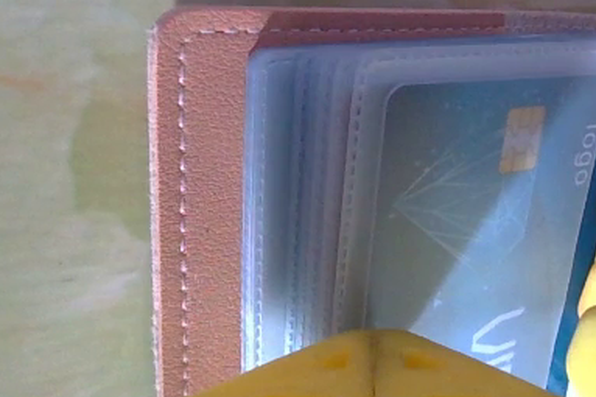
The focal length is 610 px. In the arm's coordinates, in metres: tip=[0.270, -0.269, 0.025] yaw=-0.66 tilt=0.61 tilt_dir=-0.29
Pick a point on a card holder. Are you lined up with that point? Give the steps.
Card holder: at (203, 47)
Going straight down, the gripper lands at: (374, 324)
Gap right in the picture ≈ -0.022 m
Gap up in the picture ≈ 0.044 m
Picture right, in the arm's axes = (cos(yaw), sin(yaw)) = (cos(-0.66), sin(-0.66)) = (0.790, -0.613)
Picture up, in the arm's axes = (-sin(yaw), cos(yaw)) = (0.613, 0.790)
Move = gap right × picture right + gap up × picture up = -0.022 × (0.790, -0.613) + 0.044 × (0.613, 0.790) = (0.010, 0.048) m
New position = tip + move = (0.270, -0.269) + (0.010, 0.048) = (0.280, -0.221) m
Length of the move = √(0.010² + 0.048²) = 0.049 m
Lined up (within 0.02 m)? 0.049 ≥ 0.02, so no
